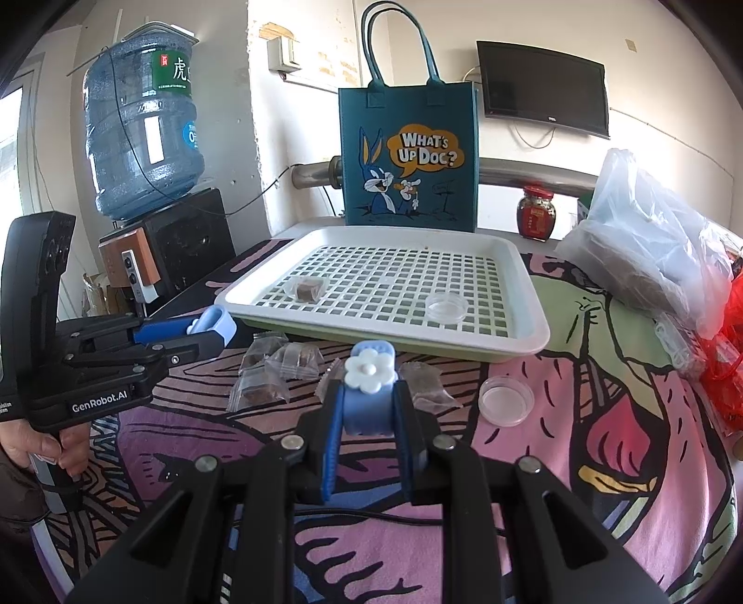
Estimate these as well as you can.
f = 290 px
What would the coordinates of the red jar be in the camera's reference frame (x right, y down, z forward), in centimeters? Answer: (31.7, -18.8, 45.1)
Assuming the axes x right, y down, z forward, what is the location of the white flower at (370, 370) in centimeters relative to the camera? Answer: (0.1, 2.3, 11.8)
